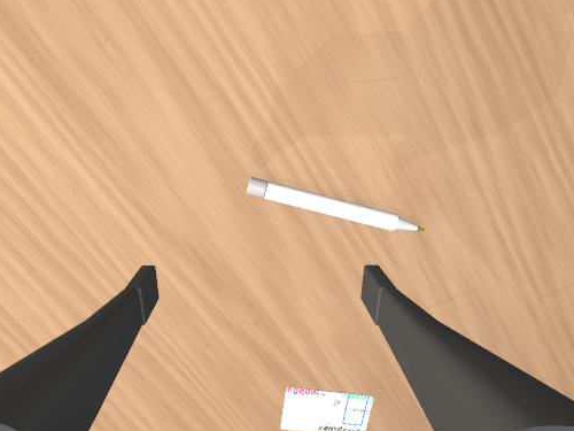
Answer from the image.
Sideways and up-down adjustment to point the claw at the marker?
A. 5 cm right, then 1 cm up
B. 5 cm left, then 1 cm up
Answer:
A
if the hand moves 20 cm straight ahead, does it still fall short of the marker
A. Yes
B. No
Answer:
B
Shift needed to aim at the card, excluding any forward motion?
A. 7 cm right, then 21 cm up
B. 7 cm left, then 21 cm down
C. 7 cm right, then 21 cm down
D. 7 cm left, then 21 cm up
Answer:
C
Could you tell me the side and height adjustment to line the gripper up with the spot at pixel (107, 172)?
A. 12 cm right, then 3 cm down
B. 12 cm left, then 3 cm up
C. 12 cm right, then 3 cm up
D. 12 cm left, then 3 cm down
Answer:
B
